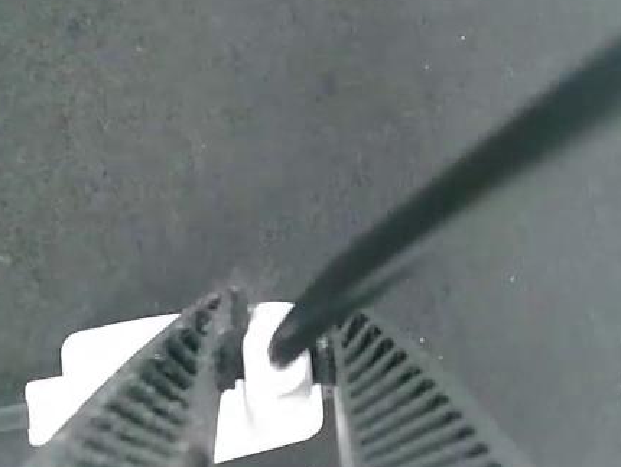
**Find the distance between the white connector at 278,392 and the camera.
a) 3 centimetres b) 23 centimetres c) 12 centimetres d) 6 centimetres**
c

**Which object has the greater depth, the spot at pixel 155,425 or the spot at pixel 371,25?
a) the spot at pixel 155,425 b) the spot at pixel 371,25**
b

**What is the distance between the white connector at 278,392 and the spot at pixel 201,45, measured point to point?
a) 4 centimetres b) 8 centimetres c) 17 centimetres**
b

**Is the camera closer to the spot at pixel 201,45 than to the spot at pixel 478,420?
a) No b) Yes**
a

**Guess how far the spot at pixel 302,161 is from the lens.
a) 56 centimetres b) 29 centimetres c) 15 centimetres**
c

